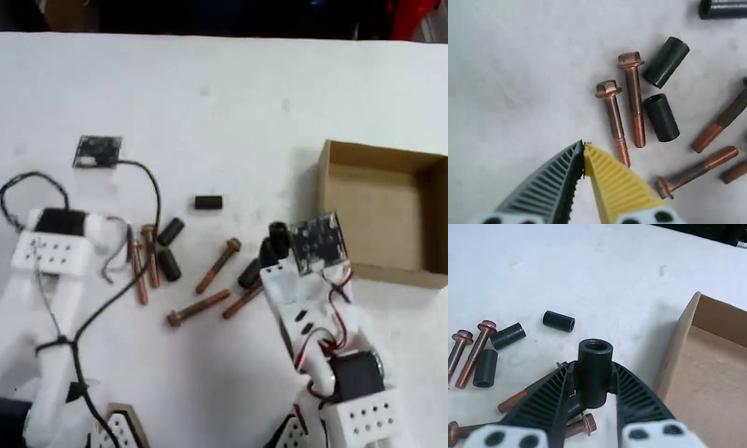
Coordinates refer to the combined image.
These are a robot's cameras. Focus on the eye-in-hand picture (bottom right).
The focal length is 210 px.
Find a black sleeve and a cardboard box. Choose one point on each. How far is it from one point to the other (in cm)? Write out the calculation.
Black sleeve: at (594, 364), depth: about 11.8 cm
Cardboard box: at (710, 378), depth: about 23.4 cm
Gap in the image plane: about 12.8 cm
Depth gap = 23.4 - 11.8 = 11.6 cm
Straight-line distance = sqrt(gap in the image plane^2 + depth gap^2) = sqrt(12.8^2 + 11.6^2) = 17.3 cm
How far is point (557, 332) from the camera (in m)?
0.259
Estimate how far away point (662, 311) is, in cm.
28.7
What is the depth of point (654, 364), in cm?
24.2
